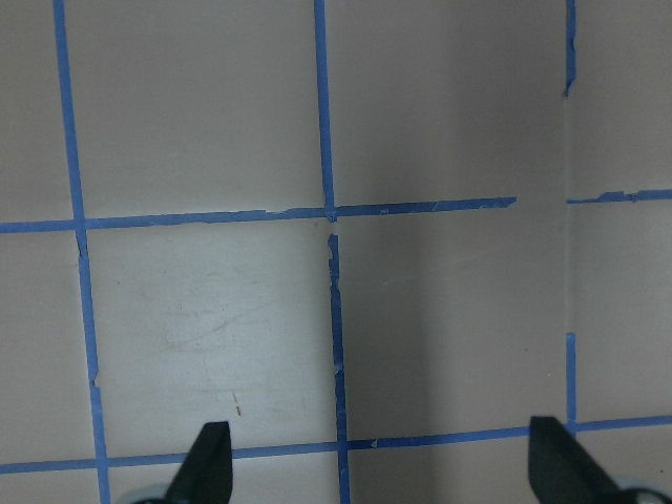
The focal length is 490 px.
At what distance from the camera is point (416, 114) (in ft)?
1.563

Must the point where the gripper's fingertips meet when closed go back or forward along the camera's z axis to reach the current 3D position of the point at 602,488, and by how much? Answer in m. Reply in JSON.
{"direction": "back", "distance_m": 0.051}

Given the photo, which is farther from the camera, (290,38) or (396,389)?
(396,389)

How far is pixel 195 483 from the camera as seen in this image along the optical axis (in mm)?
112

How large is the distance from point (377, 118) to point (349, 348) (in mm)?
230

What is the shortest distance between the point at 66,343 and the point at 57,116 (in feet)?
0.720

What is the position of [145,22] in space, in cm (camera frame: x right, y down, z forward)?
(-18.1, -21.7, 45.5)

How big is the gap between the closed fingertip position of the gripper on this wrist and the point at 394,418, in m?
0.363

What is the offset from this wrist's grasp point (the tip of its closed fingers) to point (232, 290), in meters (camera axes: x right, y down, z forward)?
(-0.118, -0.022, 0.321)

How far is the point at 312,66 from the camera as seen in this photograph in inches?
18.38

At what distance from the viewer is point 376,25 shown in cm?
46.7

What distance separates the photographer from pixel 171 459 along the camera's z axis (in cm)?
49.4

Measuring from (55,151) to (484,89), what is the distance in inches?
16.43

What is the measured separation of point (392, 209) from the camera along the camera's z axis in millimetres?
483

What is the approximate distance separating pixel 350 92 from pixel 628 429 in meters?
0.457

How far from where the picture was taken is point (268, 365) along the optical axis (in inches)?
19.31

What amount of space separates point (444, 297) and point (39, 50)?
0.454m

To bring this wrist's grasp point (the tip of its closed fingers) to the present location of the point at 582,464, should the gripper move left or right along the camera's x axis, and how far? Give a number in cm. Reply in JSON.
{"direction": "right", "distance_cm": 4.6}

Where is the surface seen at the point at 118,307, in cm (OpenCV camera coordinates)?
(-21.6, 5.2, 47.7)

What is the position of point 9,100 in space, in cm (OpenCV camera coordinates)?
(-30.9, -14.4, 45.5)

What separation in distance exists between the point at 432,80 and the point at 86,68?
32.8 centimetres

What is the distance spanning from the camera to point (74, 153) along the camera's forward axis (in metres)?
0.462

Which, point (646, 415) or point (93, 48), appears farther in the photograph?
point (646, 415)

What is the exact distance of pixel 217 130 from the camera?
18.40 inches
